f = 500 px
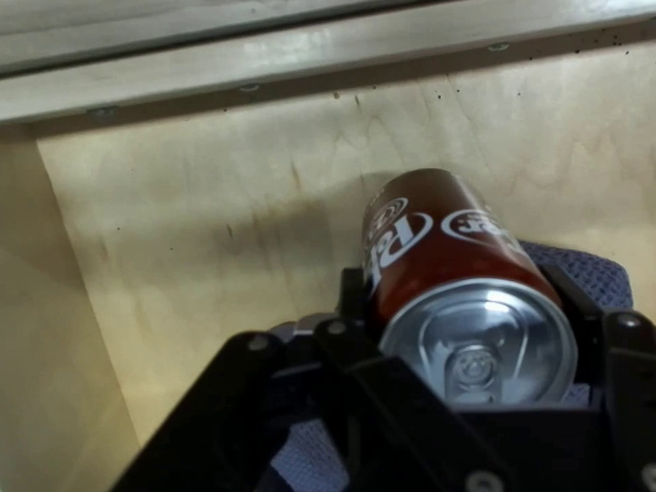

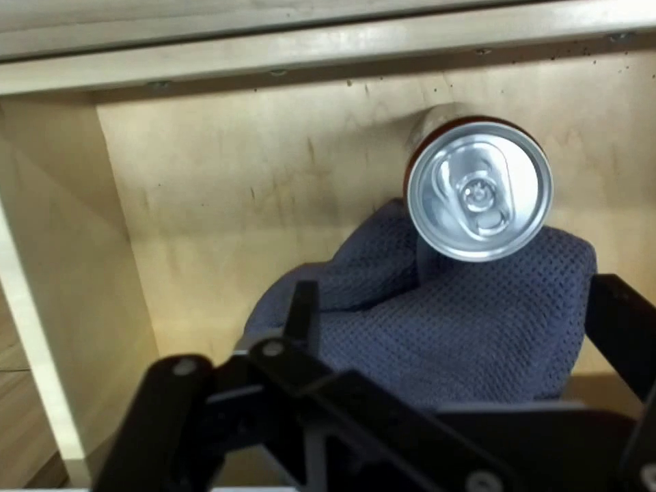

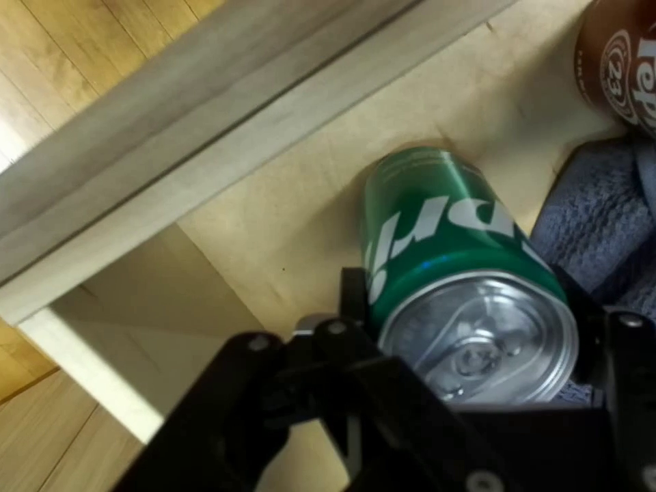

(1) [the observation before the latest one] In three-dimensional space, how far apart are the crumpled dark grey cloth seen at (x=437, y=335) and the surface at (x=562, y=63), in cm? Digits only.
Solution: 16.0
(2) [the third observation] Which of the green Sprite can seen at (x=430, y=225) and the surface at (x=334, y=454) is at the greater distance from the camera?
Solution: surface at (x=334, y=454)
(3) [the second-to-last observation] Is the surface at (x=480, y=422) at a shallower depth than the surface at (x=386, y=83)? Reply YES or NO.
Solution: YES
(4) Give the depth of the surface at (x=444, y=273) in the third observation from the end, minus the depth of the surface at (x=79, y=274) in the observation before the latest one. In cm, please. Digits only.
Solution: -17.0
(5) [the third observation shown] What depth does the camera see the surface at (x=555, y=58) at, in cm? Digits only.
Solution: 19.9
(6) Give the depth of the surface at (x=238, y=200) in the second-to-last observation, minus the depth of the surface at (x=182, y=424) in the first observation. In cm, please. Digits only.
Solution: 22.1
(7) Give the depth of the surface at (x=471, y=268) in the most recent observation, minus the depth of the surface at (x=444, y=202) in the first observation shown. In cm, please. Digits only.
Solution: -3.5
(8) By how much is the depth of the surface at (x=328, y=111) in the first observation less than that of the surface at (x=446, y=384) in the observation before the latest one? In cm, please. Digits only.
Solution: 4.1
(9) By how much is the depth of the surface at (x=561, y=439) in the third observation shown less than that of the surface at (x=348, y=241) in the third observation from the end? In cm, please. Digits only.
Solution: 17.2
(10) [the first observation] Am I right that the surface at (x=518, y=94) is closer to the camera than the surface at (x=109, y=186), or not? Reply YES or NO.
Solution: YES
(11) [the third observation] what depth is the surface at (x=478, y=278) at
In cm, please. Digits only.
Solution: 12.7
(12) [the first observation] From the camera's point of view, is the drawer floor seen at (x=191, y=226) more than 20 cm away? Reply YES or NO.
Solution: YES
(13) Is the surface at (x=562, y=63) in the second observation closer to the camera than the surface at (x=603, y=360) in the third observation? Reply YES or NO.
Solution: NO
